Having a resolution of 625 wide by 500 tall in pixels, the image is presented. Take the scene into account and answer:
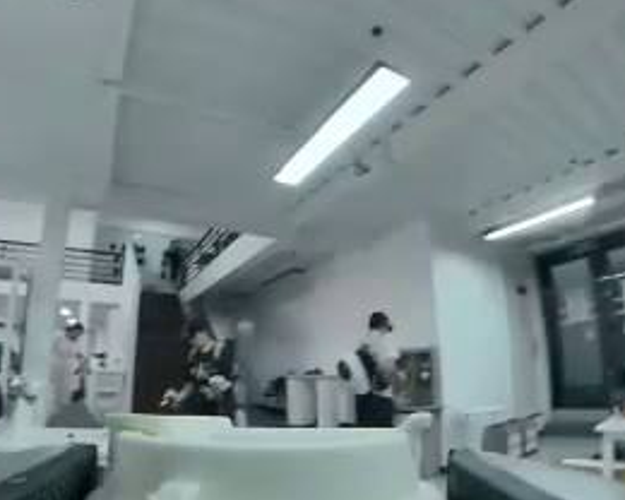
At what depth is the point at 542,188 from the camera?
3.698 m

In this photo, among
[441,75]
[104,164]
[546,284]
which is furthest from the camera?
[546,284]

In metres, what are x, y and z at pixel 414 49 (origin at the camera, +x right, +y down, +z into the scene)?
(0.630, -1.208, 2.046)

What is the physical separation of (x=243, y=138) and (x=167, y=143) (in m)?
0.646

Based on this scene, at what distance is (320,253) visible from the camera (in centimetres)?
542.1

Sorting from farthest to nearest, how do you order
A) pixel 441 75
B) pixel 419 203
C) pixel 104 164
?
pixel 419 203, pixel 104 164, pixel 441 75

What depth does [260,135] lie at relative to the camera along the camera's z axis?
2.830 m

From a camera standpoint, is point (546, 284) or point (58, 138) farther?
point (546, 284)

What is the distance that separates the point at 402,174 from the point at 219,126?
1.777 metres

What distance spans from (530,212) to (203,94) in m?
3.625

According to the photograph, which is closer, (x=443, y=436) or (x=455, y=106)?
(x=455, y=106)

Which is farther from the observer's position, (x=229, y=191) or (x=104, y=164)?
(x=229, y=191)

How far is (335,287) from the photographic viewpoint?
16.680 ft

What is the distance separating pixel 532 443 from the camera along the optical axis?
3.642 metres

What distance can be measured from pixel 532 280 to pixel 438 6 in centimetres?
445.8

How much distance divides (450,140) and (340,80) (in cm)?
119.4

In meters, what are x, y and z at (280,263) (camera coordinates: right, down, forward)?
(-0.509, 0.207, 5.704)

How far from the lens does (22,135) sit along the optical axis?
2.427m

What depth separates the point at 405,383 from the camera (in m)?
3.758

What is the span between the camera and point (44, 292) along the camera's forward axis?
2.732m

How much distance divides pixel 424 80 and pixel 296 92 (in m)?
0.852

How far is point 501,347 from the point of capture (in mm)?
4176

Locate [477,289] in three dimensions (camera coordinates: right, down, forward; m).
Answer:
(1.965, 0.453, 4.173)
